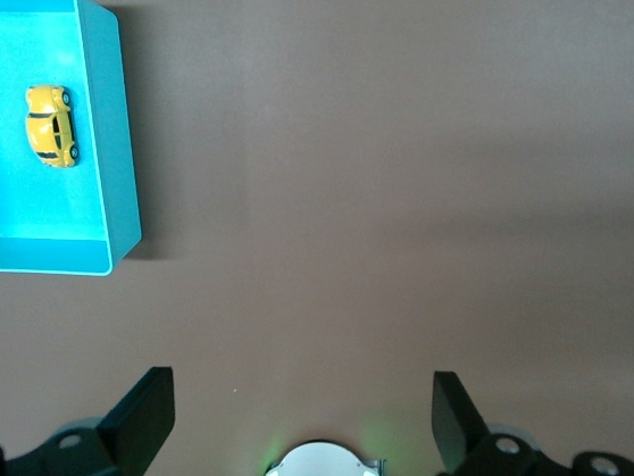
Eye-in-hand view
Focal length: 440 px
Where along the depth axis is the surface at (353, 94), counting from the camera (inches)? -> 21.8 in.
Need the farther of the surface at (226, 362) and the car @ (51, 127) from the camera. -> The surface at (226, 362).
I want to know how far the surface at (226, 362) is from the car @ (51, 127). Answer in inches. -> 16.0 in.
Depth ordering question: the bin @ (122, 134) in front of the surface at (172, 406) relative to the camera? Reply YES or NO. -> NO.
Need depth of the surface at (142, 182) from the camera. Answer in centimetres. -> 61.1 cm.
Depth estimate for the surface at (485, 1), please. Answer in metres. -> 0.508 m.
